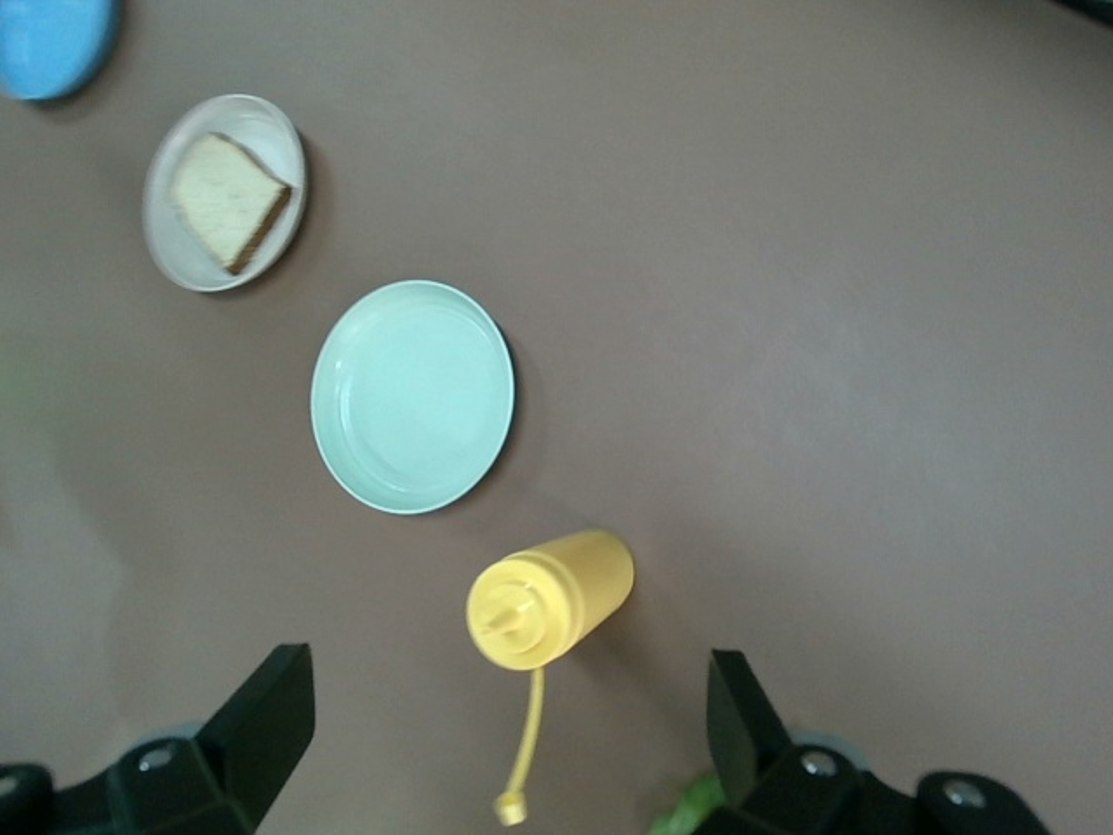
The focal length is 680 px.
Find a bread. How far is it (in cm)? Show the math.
Position in the image: (230, 200)
Endpoints: (194, 235), (256, 160)
Span in pixels = √((256 − 194)² + (235 − 160)²) = 97 px
Real span ≈ 10.2 cm
Distance = focal length × real span ÷ span in pixels = 680 × 10.2 ÷ 97 = 71.5 cm
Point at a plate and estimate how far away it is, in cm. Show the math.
Position in the image: (411, 399)
Endpoints: (413, 280), (413, 512)
Span in pixels = 512 − 280 = 232 px
Real span ≈ 19.7 cm
Distance = focal length × real span ÷ span in pixels = 680 × 19.7 ÷ 232 = 57.7 cm
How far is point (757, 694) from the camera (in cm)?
12.4
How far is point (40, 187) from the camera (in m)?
0.795
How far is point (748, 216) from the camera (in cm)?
50.3
